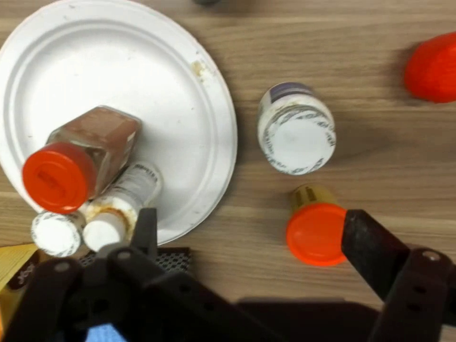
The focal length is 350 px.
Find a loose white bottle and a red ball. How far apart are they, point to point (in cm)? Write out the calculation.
Loose white bottle: pixel (296, 130), depth ≈ 19.8 cm
Red ball: pixel (447, 67), depth ≈ 20.7 cm
Difference in the image plane ≈ 10.1 cm
Depth difference = 20.7 - 19.8 = 0.9 cm
Straight-line distance = sqrt(difference in the image plane^2 + depth difference^2) = sqrt(10.1^2 + 0.9^2) = 10.1 cm
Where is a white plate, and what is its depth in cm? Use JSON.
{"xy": [184, 128], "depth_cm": 29.7}
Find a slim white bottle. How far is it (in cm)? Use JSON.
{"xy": [131, 189], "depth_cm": 26.6}
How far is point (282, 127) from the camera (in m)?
0.20
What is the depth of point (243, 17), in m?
0.26
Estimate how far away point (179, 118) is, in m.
0.29
